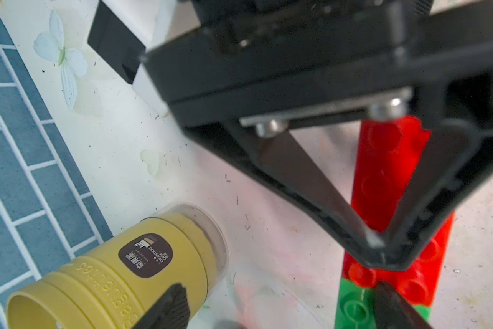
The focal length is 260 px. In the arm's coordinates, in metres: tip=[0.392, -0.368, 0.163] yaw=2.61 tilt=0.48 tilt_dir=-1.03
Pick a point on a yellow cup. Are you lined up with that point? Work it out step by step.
Yellow cup: pixel (86, 303)
Going straight down, the gripper lands at: (350, 158)
Error right in the picture ≈ -0.144 m
Error up in the picture ≈ -0.069 m
Picture right, in the arm's axes = (cos(yaw), sin(yaw)) = (cos(2.61), sin(2.61)) = (-0.862, 0.507)
Picture up, in the arm's axes = (-sin(yaw), cos(yaw)) = (-0.507, -0.862)
Move = error right · picture right + error up · picture up = -0.144 · (-0.862, 0.507) + (-0.069) · (-0.507, -0.862) = (0.159, -0.014) m
New position = tip + move = (0.392, -0.368) + (0.159, -0.014) = (0.551, -0.382) m
Length of the move = √(0.159² + (-0.014)²) = 0.160 m
Lined up (within 0.02 m)? 0.160 ≥ 0.02, so no
